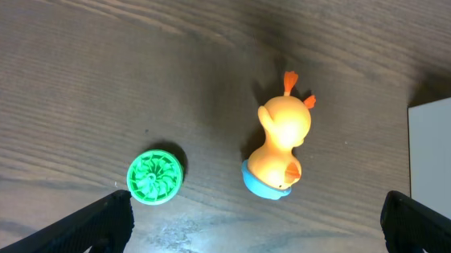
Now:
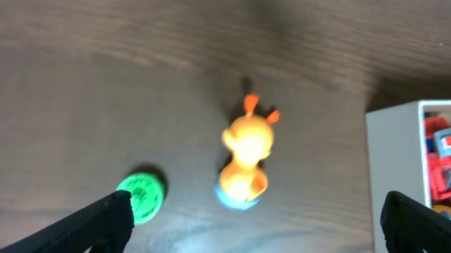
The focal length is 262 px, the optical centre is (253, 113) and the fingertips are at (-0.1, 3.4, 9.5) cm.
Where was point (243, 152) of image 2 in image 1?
[279, 134]
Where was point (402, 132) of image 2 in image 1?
out of view
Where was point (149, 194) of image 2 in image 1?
[167, 174]
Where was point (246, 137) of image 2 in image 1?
[283, 119]
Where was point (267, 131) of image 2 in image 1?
[305, 115]
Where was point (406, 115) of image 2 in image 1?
out of view
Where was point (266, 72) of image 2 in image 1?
[303, 54]
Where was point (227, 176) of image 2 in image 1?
[259, 159]
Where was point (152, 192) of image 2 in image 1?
[170, 171]
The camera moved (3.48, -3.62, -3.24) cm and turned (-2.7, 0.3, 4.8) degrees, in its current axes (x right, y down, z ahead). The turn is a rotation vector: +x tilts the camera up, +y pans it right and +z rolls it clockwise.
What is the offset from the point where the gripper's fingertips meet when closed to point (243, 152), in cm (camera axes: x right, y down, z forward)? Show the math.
Match in image 1: (279, 134)
Lens distortion: small
With the camera's turn undone = (279, 134) rotated by (2.7, -0.3, -4.8) degrees = (279, 119)
Shift in x = 279 - 243 = 36 px
Pixels from centre = 279 - 253 = 26 px
Depth = (focal length · move right - pixels from centre · move ahead) / shift = (262 · 3.48 - 26 · (-3.24)) / 36 = (911.76 - (-84.24)) / 36 = 996 / 36 = 27.7 cm
Right of the camera = (x - centre x) · depth / focal length = (243 - 253) · 27.7 / 262 = -1.1 cm
Down from the camera = (y - centre y) · depth / focal length = (152 - 113) · 27.7 / 262 = 4.1 cm
Offset = (right, down, depth) - fingertips = (-1.1, 4.1, 27.7) - (-0.1, 3.4, 9.5) = (-1.0, 0.7, 18.2) cm
Is that point where the fingertips would close? no
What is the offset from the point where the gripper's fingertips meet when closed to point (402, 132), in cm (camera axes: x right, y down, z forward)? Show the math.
Match in image 1: out of view, so can't triangulate
Estimated depth ≈ 27.0 cm
Right of the camera = (x - centre x) · depth / focal length = (402 - 253) · 27.0 / 262 = 15.4 cm
Down from the camera = (y - centre y) · depth / focal length = (132 - 113) · 27.0 / 262 = 2.0 cm
Offset = (right, down, depth) - fingertips = (15.4, 2.0, 27.0) - (-0.1, 3.4, 9.5) = (15.5, -1.4, 17.5) cm
Is that point where the fingertips would close? no
